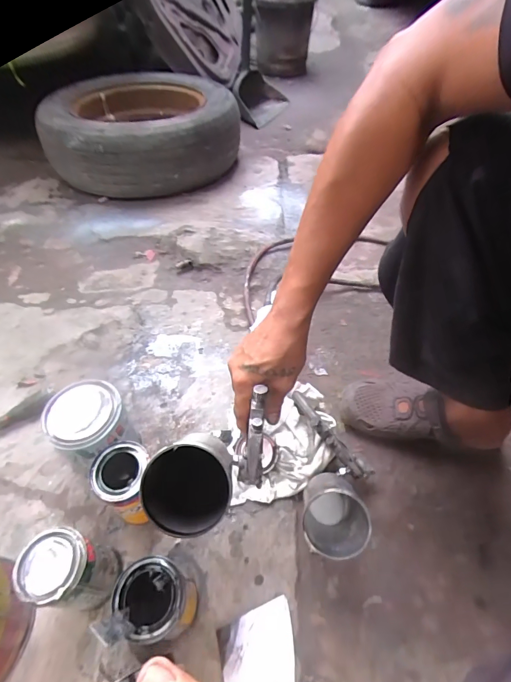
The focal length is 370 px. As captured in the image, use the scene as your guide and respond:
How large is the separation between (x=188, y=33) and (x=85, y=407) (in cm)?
153.1

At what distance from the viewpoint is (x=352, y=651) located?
0.46 metres

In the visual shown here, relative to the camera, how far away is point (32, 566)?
392mm

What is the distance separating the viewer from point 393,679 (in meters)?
0.44

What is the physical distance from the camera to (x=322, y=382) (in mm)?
685

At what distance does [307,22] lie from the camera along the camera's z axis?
156.7 cm

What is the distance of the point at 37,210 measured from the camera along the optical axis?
1040 mm

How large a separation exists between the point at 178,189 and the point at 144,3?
73.6cm

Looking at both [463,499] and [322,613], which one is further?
[463,499]

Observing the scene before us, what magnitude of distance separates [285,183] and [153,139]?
0.40m

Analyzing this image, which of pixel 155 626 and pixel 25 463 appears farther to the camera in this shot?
pixel 25 463

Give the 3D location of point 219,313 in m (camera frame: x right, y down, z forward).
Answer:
(-0.076, -0.058, 0.785)

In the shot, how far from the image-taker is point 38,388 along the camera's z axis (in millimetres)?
686

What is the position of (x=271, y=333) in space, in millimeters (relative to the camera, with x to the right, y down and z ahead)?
(18, -8, 401)

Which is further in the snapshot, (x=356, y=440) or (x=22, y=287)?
(x=22, y=287)

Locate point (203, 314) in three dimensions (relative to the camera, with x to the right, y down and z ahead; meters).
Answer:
(-0.111, -0.055, 0.787)

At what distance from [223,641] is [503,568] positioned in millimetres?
402

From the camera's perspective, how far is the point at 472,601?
0.49 metres

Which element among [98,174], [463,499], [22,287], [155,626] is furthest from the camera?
[98,174]

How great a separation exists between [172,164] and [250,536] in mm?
890

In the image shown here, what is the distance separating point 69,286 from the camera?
86.5 cm

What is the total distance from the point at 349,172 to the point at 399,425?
1.373 feet

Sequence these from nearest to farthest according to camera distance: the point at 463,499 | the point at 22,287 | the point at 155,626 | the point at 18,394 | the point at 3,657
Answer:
1. the point at 155,626
2. the point at 3,657
3. the point at 463,499
4. the point at 18,394
5. the point at 22,287
